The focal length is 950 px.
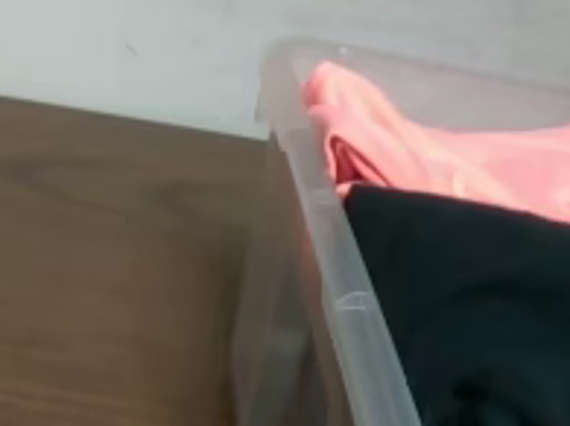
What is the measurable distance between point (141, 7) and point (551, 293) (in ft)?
1.315

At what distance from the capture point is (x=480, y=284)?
0.243m

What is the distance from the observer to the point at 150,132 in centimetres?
60.9

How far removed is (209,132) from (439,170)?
33.8cm

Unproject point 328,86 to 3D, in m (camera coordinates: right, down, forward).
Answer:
(0.014, -0.043, 0.333)

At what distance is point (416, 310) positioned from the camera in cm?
23.2

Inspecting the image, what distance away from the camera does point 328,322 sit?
21.5 centimetres

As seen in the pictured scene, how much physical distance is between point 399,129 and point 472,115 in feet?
0.255

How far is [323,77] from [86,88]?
0.304m

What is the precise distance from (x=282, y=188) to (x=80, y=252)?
200 mm

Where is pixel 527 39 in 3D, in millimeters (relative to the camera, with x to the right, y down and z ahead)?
(150, -109, 638)

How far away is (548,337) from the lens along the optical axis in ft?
0.758

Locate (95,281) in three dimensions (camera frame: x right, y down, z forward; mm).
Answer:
(-91, 33, 444)

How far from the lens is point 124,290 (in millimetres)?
444

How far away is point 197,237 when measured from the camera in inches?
19.96

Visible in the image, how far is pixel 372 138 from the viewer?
300 mm

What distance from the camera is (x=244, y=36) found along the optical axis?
0.606 meters

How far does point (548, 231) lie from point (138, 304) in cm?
22.1
